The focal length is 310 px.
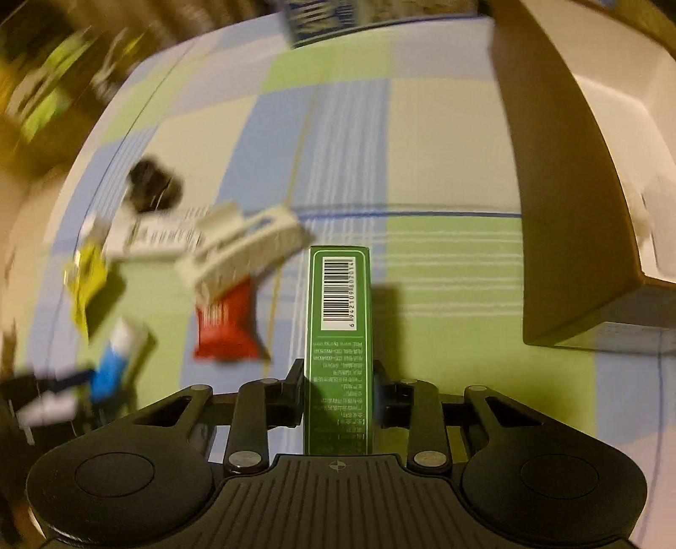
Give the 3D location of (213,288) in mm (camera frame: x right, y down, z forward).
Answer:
(-79, -3, 193)

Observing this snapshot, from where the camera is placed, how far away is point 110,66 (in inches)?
25.79

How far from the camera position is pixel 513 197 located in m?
0.208

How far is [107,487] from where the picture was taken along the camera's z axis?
0.127 feet

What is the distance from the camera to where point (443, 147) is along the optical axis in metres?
0.232

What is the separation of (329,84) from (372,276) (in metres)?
0.223

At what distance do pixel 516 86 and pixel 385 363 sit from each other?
0.233 m

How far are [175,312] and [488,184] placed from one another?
26.4 cm

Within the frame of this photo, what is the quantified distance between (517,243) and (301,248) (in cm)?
15.6

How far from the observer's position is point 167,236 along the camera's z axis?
0.746 ft

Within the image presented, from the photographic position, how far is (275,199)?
9.60 inches

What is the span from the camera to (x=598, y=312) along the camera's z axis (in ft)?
0.297

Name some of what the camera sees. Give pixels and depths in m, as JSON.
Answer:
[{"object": "brown cardboard box", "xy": [562, 202], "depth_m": 0.123}, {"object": "green box", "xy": [338, 320], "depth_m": 0.126}]

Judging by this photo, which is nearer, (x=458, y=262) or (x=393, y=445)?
(x=393, y=445)

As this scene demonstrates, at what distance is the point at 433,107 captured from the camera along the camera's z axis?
0.816 ft

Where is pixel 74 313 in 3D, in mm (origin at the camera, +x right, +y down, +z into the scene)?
(-268, 21, 243)

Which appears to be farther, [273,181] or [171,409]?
[273,181]

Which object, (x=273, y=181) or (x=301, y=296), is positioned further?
(x=273, y=181)
